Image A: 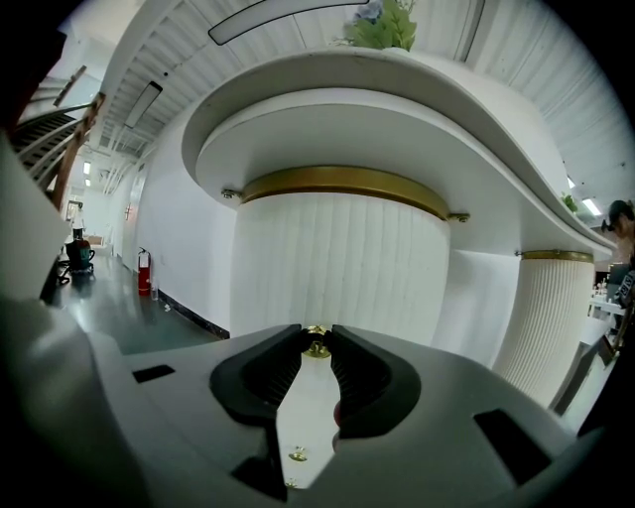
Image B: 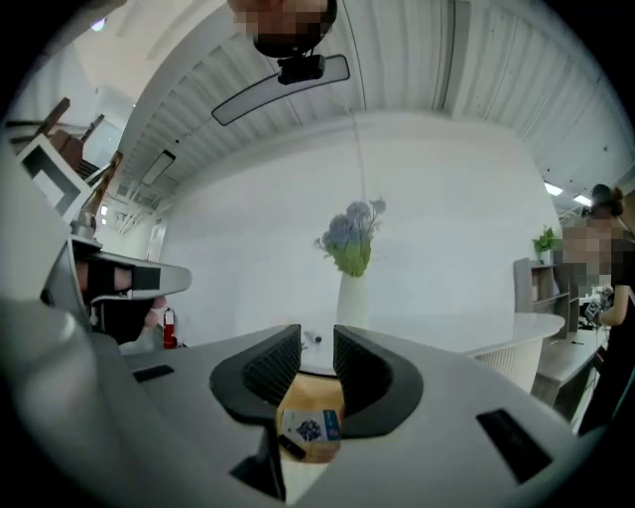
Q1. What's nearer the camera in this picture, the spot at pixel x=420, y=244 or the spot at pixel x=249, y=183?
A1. The spot at pixel x=420, y=244

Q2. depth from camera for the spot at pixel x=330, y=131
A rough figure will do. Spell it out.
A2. One thousand two hundred twenty-six millimetres

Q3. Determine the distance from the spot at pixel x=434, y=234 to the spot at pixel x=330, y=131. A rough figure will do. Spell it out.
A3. One thousand two hundred ninety-nine millimetres

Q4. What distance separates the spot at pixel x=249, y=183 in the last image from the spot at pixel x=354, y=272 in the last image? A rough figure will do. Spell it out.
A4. One thousand five hundred three millimetres

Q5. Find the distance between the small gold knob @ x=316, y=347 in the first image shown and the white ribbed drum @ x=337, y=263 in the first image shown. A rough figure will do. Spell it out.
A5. Sixty-seven millimetres

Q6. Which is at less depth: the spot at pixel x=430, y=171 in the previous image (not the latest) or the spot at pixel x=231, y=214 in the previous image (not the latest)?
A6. The spot at pixel x=430, y=171 in the previous image (not the latest)

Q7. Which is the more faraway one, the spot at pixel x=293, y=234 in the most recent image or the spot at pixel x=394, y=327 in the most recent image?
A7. The spot at pixel x=293, y=234 in the most recent image

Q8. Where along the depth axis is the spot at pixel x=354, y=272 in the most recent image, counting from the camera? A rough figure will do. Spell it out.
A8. Three hundred twenty millimetres

